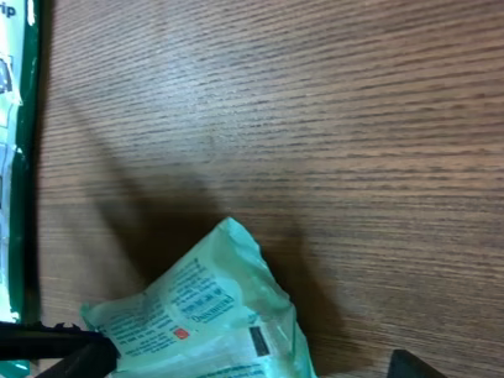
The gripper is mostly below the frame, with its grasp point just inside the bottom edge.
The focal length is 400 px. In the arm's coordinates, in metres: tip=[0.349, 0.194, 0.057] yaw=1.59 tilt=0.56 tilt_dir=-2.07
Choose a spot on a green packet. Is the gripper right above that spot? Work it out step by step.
Green packet: at (215, 377)
Going straight down, the gripper lands at: (329, 287)
Offset right in the picture ≈ -0.036 m
Offset up in the picture ≈ -0.033 m
Picture right, in the arm's axes = (cos(yaw), sin(yaw)) = (cos(1.59), sin(1.59)) = (-0.019, 1.000)
Picture up, in the arm's axes = (-sin(yaw), cos(yaw)) = (-1.000, -0.019)
Move = offset right · picture right + offset up · picture up = -0.036 · (-0.019, 1.000) + (-0.033) · (-1.000, -0.019) = (0.034, -0.035) m
Target = tip + move = (0.349, 0.194) + (0.034, -0.035) = (0.383, 0.159) m
Length of the move = √(0.034² + (-0.035)²) = 0.049 m
Lined up (within 0.02 m)? 0.049 ≥ 0.02, so no
